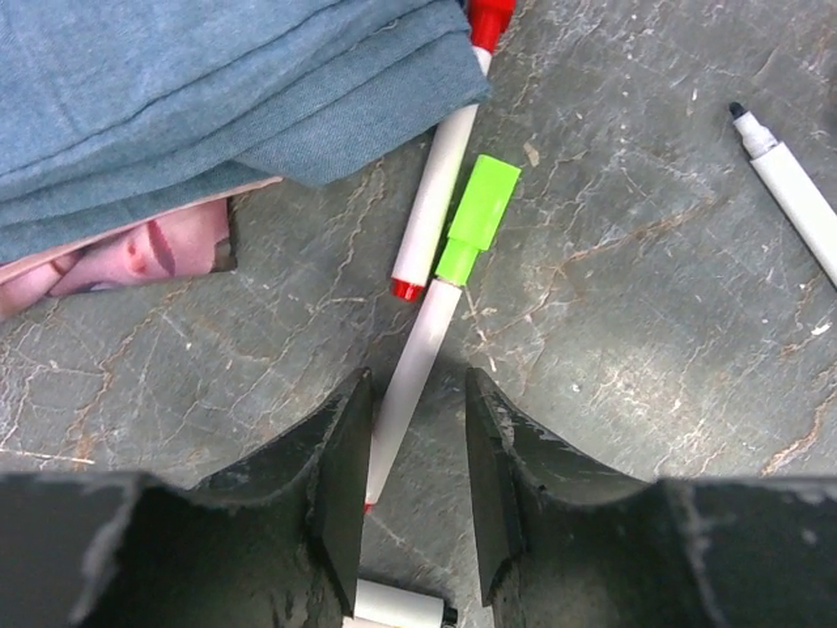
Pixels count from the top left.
> How wide do my fingers need to spread to hold the green cap?
1.2 cm
> Sanity check: how long is the green cap really?
A: 3.5 cm B: 0.9 cm C: 1.7 cm D: 7.0 cm
A
> How far is it from the blue cloth at (144, 107) over to the pen at (803, 203)?
A: 12.1 cm B: 17.1 cm
B
> Let me know the depth of the blue cloth.
A: 11.0 cm B: 17.2 cm C: 7.0 cm
A
